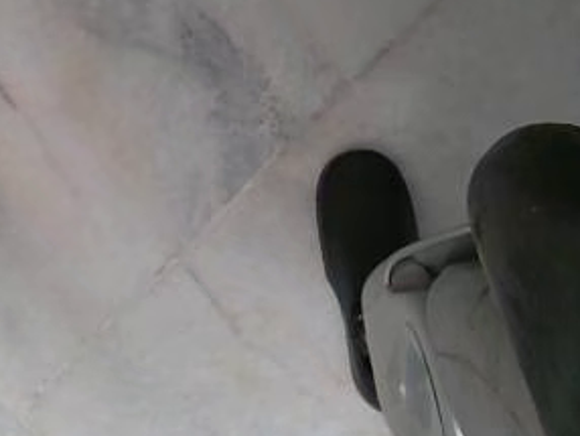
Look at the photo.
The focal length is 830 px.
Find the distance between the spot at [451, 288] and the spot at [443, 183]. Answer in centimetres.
Around 30.6 centimeters.
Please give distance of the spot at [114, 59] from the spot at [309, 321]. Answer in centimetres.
Around 24.2 centimeters, point to point.
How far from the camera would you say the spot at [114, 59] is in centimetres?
Looks like 60.8 centimeters.
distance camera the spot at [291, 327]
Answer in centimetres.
I'd estimate 63.6 centimeters.
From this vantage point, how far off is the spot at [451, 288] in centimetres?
Depth: 32.5 centimeters.
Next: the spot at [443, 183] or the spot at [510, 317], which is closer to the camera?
The spot at [510, 317] is closer.
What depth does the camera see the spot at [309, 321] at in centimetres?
63.5 centimeters or so.
